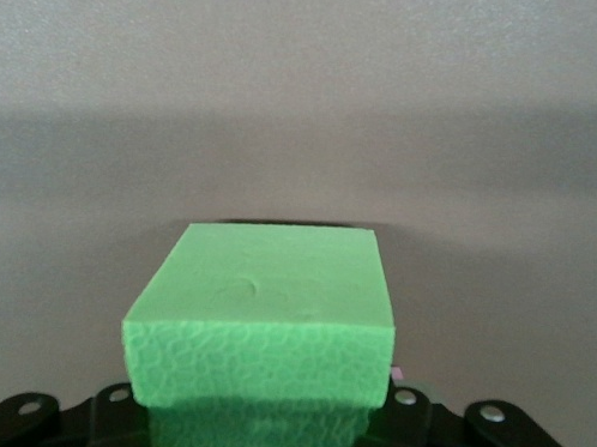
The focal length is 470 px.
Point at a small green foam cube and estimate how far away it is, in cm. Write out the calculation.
Pixel: (270, 313)
Edge pixels: (126, 315), (391, 315)
Size in pixels = 391 − 126 = 265 px
True size ≈ 5.8 cm
Distance = focal length × true size / size in pixels = 470 × 5.8 / 265 = 10.3 cm
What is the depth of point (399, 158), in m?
0.160
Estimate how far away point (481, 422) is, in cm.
10.4
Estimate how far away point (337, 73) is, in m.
0.153
